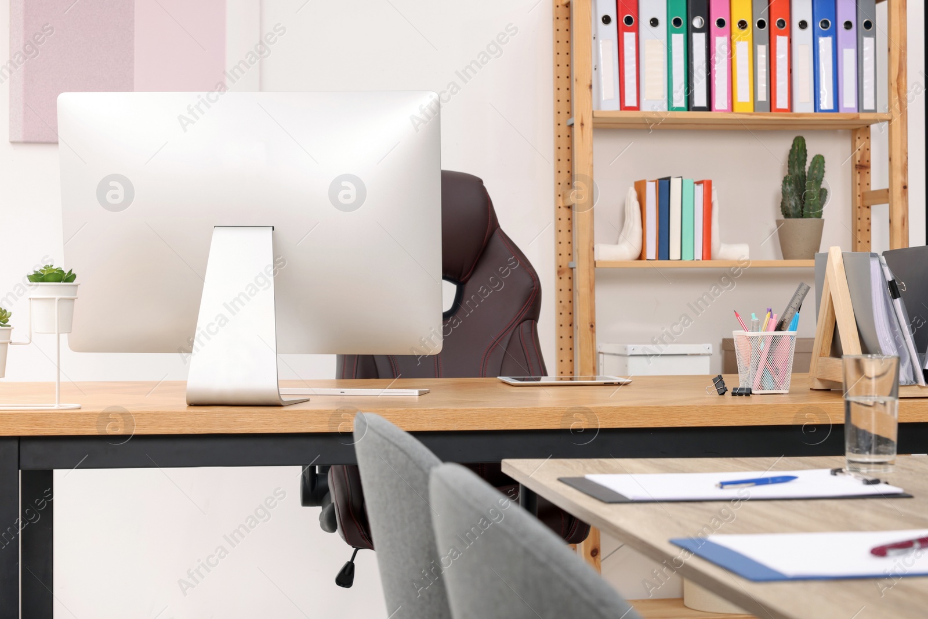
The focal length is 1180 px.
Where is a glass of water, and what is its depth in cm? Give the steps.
Position in the image: (870, 412)
Edge pixels: (870, 354), (870, 473)
Size in the image = 473 − 354 = 119 px
True size ≈ 14.9 cm
Depth = focal length × true size ÷ size in the image = 1180 × 14.9 ÷ 119 = 147.7 cm
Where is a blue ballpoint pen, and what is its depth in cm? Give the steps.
Position in the image: (756, 482)
Edge pixels: (716, 485), (798, 478)
Size in the image = √((798 − 716)² + (485 − 478)²) = 82 px
True size ≈ 10.1 cm
Depth = focal length × true size ÷ size in the image = 1180 × 10.1 ÷ 82 = 145.3 cm
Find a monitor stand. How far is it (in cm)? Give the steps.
Position in the image: (236, 324)
Edge pixels: (233, 404), (244, 225)
Size in the image = √((244 − 233)² + (404 − 225)²) = 179 px
True size ≈ 28.9 cm
Depth = focal length × true size ÷ size in the image = 1180 × 28.9 ÷ 179 = 190.5 cm
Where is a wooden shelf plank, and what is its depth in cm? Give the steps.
Position in the image: (735, 119)
Edge pixels: (593, 122), (891, 119)
Size in the image = √((891 − 593)² + (122 − 119)²) = 298 px
True size ≈ 83.0 cm
Depth = focal length × true size ÷ size in the image = 1180 × 83.0 ÷ 298 = 328.7 cm
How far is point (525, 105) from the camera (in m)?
3.441
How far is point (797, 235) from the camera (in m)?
3.364
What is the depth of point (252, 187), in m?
1.932
